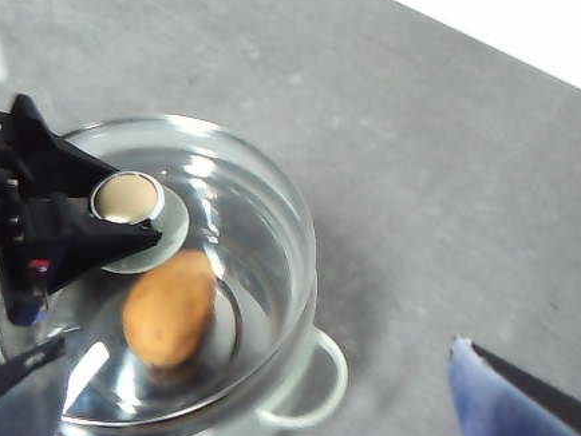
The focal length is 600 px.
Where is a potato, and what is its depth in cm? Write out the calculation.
Pixel: (172, 300)
Edge pixels: (123, 308), (212, 308)
Size in pixels = 212 - 123 = 89 px
Actual size ~ 6.5 cm
Distance from the camera = focal length * actual size / size in pixels = 600 * 6.5 / 89 = 43.8 cm
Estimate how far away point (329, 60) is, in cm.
72.8
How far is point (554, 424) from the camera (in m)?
0.077
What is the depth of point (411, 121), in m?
0.677
